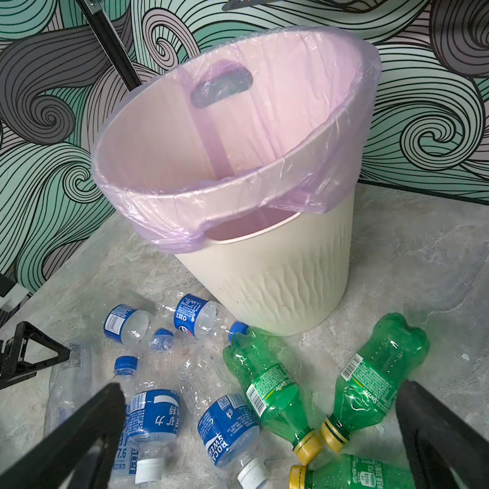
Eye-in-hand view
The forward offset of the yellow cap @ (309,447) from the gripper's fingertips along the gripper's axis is 10.8 centimeters.
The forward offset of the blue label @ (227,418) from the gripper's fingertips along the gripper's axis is 13.5 centimeters.
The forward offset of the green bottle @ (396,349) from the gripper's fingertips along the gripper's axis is 16.3 centimeters.
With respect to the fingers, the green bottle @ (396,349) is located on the right.
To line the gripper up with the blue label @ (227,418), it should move 3.3 centimeters to the left and 22.6 centimeters down.
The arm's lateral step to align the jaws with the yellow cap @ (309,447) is 5.6 centimeters to the right.
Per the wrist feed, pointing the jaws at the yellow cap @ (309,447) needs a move down.
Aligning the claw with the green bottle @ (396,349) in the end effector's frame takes 15.7 centimeters to the right and 15.5 centimeters down.
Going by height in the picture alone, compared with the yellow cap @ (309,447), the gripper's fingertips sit higher.
